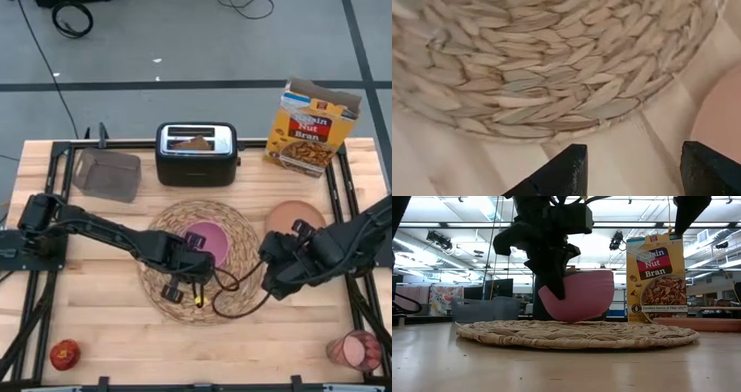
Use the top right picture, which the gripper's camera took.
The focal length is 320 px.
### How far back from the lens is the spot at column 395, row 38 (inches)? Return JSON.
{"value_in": 10.5}

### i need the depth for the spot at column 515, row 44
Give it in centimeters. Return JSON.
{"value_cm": 26.7}

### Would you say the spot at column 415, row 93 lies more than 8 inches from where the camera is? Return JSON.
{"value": true}

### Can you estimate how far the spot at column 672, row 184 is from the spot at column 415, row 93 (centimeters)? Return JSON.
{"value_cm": 22.8}

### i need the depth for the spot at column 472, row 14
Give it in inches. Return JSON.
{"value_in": 10.5}

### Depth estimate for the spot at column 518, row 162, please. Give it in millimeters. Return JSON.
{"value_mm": 271}

